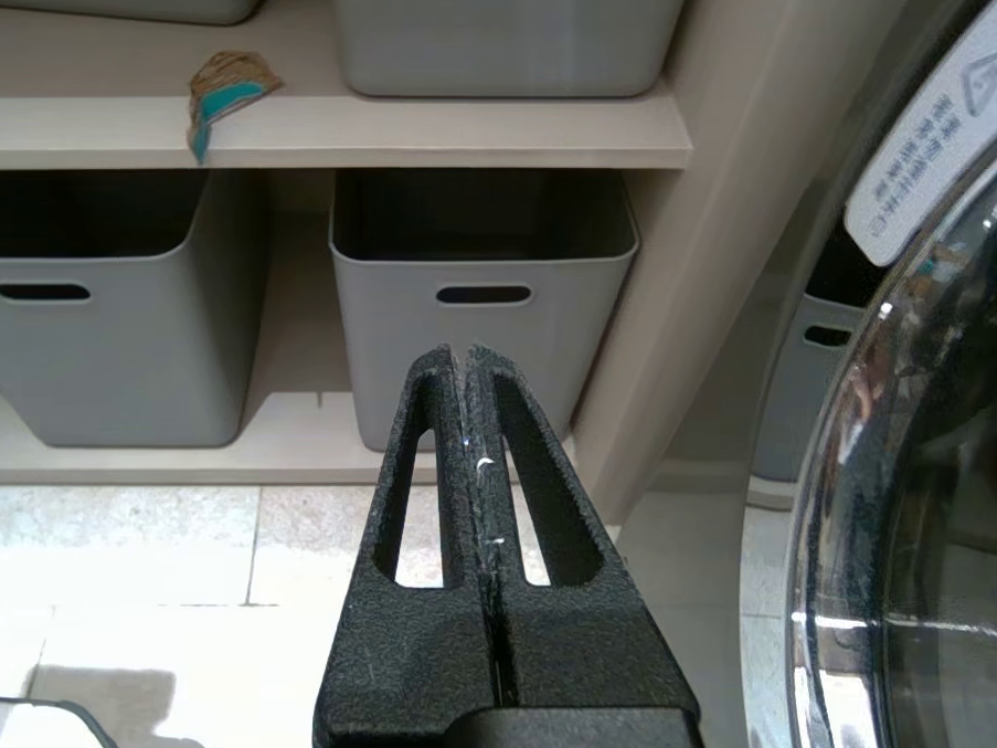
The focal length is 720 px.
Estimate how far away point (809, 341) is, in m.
0.352
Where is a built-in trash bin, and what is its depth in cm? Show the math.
Location: (460, 281)
Opposite edges: (341, 310), (612, 305)
Apparent size = √((612 - 341)² + (310 - 305)²) = 271 px
Physical size ≈ 23.5 cm
Depth = focal length × physical size / apparent size = 720 × 23.5 / 271 = 62.4 cm
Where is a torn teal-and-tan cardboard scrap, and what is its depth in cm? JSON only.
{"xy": [235, 78], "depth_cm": 50.1}
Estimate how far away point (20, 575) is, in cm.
76.5
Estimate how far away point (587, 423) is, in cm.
76.0
